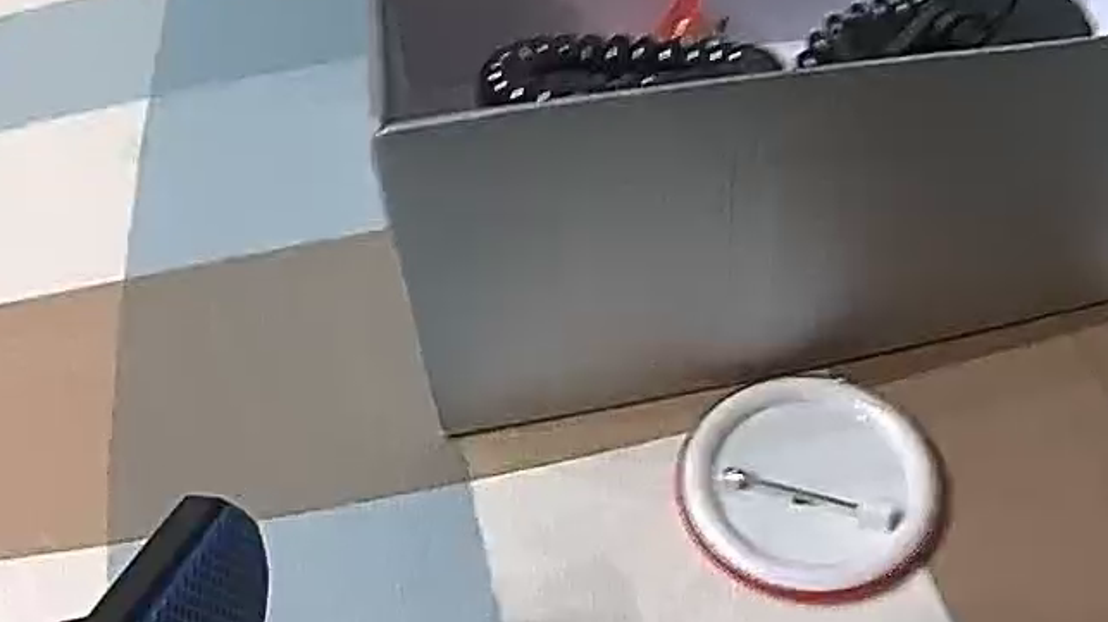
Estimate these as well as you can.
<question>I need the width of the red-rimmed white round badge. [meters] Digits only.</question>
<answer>0.04</answer>
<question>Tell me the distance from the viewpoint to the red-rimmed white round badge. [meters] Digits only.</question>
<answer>0.17</answer>
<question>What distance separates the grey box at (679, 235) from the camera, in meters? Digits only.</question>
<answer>0.15</answer>
